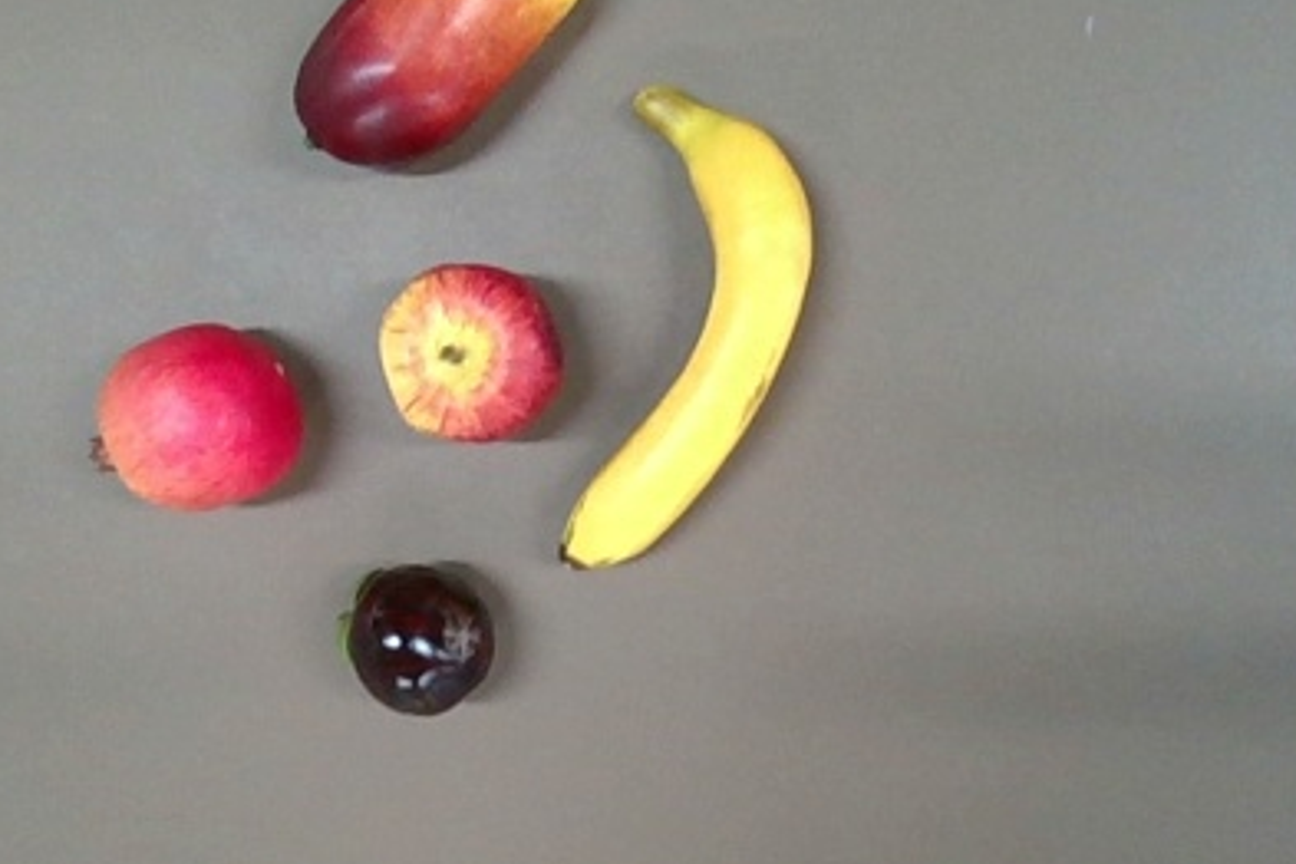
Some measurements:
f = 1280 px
From the plum at pixel (427, 641) to the red fruit at pixel (199, 413) it is 12.5 cm.
From the mango at pixel (440, 31) to the apple at pixel (469, 347) it is 11.6 cm.
Edge to edge, the plum spans 6.0 cm.
